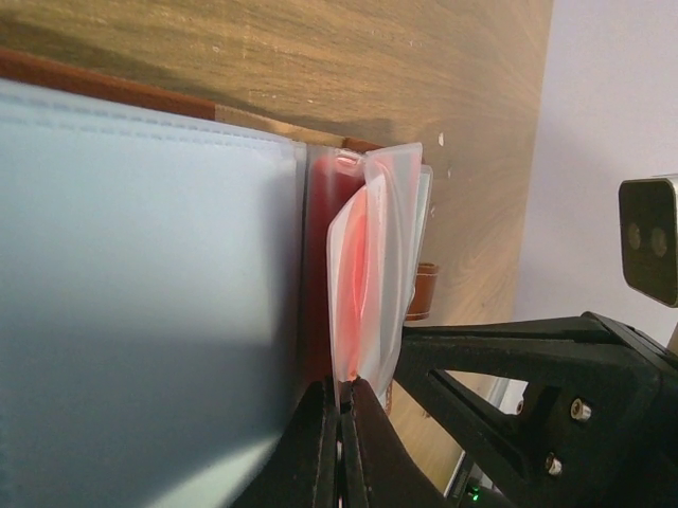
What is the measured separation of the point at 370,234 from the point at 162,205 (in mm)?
60

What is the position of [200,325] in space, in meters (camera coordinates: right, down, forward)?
(-0.024, 0.012, 0.073)

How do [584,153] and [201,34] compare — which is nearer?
[201,34]

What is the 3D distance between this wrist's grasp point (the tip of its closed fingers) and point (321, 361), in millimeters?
13

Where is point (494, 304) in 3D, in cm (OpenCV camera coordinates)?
(14.6, 4.3, 38.6)

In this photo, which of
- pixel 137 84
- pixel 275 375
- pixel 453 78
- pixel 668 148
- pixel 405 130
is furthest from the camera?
pixel 668 148

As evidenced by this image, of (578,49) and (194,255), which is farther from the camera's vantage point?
(578,49)

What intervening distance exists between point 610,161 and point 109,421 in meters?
0.557

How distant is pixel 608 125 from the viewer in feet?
1.528

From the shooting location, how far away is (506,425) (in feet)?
0.507

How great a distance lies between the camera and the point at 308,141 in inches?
3.89

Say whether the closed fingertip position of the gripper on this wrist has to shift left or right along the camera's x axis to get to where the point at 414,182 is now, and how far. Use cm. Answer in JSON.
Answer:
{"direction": "right", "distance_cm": 2.4}

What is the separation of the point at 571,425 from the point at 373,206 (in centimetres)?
9.3

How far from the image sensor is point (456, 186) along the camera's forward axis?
215 mm

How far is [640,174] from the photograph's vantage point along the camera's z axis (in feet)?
1.519

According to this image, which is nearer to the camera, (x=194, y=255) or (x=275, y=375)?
(x=194, y=255)

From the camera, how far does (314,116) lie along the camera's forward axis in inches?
3.91

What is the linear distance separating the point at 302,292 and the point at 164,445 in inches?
1.72

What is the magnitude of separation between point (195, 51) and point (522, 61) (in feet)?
1.091

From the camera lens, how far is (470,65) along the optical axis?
20.5 centimetres

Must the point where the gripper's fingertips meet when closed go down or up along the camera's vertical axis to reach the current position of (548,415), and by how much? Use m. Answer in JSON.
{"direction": "down", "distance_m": 0.020}

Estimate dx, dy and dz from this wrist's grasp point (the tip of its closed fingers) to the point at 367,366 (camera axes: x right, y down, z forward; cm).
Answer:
(0.8, -0.4, 2.2)

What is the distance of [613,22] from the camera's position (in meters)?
0.442

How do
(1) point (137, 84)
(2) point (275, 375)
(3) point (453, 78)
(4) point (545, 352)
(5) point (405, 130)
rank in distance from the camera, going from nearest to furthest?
1. (1) point (137, 84)
2. (2) point (275, 375)
3. (4) point (545, 352)
4. (5) point (405, 130)
5. (3) point (453, 78)

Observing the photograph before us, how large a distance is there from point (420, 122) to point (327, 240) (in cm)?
8.5

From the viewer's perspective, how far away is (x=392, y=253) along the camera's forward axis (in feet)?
0.411

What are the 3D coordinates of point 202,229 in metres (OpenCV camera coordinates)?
(-0.023, -0.005, 0.070)
